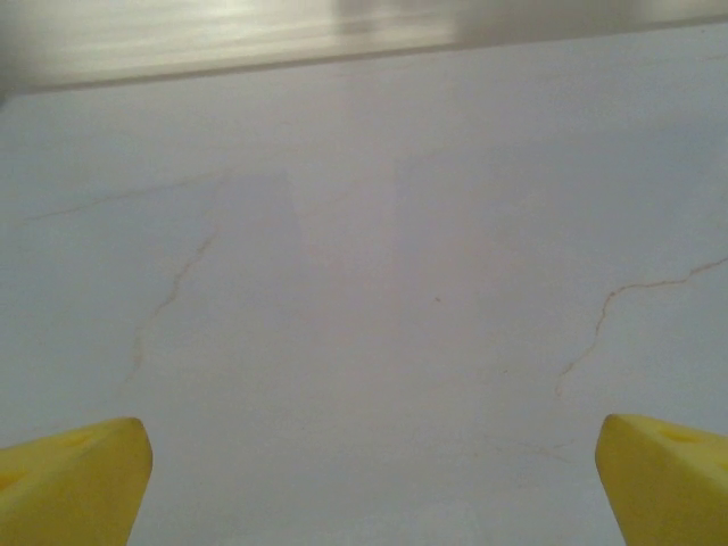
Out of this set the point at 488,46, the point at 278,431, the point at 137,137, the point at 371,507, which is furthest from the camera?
the point at 488,46

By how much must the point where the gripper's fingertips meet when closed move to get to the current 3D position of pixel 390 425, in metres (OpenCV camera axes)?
(0.009, 0.025, 0.079)

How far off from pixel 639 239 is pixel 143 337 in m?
0.252

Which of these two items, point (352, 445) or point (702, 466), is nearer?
point (702, 466)

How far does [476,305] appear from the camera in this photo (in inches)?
8.23

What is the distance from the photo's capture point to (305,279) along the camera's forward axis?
227 millimetres

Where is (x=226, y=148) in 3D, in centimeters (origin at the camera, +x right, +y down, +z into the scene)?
(-9.7, -8.7, 31.4)

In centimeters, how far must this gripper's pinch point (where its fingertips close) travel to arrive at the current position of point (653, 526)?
5.2

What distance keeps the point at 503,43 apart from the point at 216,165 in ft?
1.001

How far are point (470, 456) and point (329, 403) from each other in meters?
0.058

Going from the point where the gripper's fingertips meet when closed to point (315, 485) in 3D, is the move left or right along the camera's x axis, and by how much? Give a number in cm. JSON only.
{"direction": "left", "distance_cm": 1.9}

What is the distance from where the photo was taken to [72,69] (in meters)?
0.404

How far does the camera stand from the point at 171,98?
371 millimetres

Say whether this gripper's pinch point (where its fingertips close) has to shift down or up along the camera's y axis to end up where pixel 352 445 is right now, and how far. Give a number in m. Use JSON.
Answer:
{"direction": "down", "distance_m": 0.031}

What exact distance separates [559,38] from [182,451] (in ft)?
1.550

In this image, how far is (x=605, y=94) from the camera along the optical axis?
333 mm

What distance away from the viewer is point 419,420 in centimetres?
17.4

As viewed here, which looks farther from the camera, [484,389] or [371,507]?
[484,389]

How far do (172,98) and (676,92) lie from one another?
0.395 metres

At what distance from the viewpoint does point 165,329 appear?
21.1cm

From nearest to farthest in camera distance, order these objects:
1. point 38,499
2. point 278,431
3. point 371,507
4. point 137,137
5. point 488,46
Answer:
point 38,499
point 371,507
point 278,431
point 137,137
point 488,46

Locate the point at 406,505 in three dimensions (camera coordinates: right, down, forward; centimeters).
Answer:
(1.5, 8.1, 15.3)

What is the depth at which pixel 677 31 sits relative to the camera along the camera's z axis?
40.1 cm

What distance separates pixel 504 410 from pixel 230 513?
0.108 m

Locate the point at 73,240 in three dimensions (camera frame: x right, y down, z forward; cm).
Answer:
(-17.0, -1.9, 25.8)

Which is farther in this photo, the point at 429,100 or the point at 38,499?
the point at 429,100

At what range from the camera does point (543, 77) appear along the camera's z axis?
356 mm
